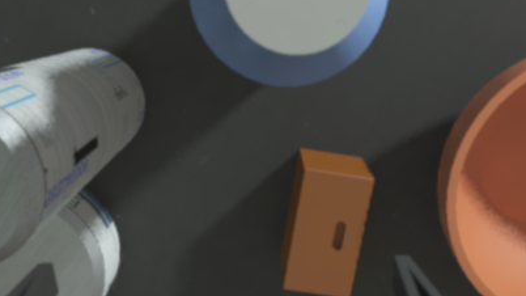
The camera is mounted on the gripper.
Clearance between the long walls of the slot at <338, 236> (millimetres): 5
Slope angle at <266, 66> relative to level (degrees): 64
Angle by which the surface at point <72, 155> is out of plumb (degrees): 0
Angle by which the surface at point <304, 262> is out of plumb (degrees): 90
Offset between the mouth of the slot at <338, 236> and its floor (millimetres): 4
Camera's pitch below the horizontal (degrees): 75
